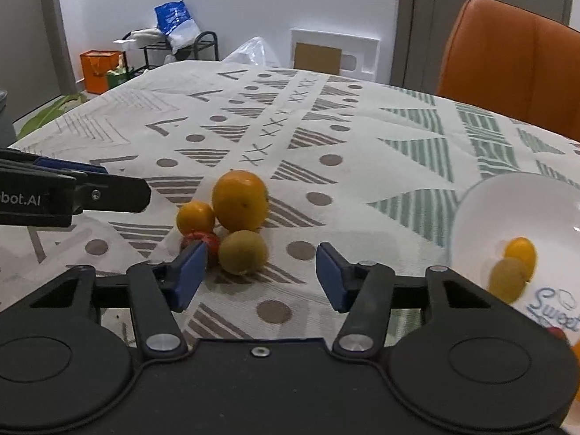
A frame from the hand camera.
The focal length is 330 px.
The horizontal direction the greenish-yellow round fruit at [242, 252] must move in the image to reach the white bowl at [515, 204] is right.
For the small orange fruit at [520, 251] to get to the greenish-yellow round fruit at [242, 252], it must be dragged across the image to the left.
